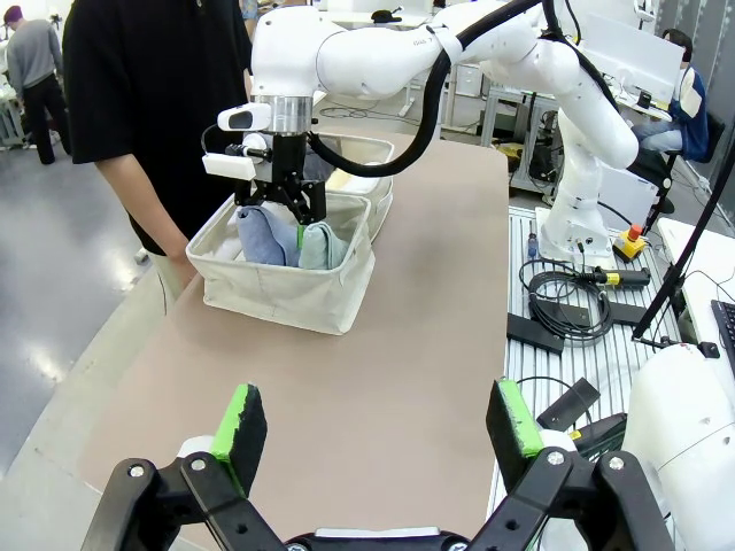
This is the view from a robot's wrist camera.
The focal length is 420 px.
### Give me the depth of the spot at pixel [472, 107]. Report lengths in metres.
Depth: 3.937m.

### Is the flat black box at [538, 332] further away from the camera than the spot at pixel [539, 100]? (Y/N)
N

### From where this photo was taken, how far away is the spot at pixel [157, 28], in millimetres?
About 591mm.

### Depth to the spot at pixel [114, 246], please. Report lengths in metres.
Its depth is about 2.236m.

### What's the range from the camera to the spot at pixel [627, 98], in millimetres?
Roughly 2136mm from the viewpoint.

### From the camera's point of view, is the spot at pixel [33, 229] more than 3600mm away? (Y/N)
N

